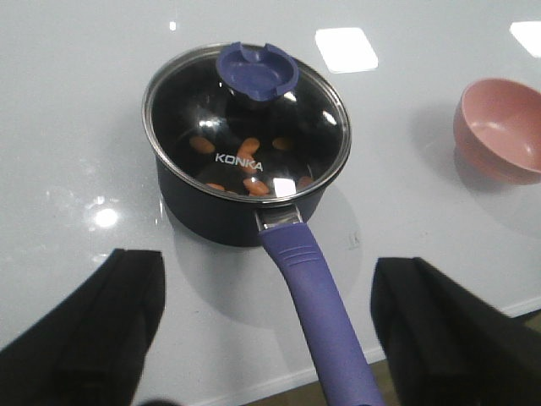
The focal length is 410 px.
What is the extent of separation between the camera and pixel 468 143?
0.436m

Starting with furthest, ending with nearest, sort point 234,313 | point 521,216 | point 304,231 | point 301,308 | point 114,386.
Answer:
point 521,216
point 234,313
point 304,231
point 301,308
point 114,386

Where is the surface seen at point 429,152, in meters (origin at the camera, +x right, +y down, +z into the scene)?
(0.184, -0.037, 0.484)

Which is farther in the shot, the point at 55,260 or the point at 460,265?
the point at 460,265

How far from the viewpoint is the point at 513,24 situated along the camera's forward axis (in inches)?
26.49

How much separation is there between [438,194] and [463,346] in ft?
1.313

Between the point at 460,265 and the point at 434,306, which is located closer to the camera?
the point at 434,306

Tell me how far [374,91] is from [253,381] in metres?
0.369

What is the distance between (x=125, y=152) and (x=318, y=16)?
13.69 inches

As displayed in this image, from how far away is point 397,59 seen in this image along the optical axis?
572 millimetres

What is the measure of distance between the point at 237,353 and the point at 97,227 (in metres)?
0.162

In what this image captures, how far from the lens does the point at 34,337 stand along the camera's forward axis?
0.074 m

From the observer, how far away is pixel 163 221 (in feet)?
1.246

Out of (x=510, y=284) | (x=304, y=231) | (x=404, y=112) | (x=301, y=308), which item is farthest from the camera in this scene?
(x=404, y=112)

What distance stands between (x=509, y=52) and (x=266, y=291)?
535 millimetres

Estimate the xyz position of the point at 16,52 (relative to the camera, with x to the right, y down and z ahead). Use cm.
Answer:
(-28.4, -14.6, 46.6)

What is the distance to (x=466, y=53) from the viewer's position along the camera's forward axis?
60.5cm

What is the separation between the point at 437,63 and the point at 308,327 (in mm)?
472

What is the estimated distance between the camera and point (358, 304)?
14.32 inches

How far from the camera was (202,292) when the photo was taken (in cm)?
34.9

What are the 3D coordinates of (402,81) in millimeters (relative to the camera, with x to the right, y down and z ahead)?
(173, -135, 548)

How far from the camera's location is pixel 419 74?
0.561m

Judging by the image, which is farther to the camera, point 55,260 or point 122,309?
point 55,260
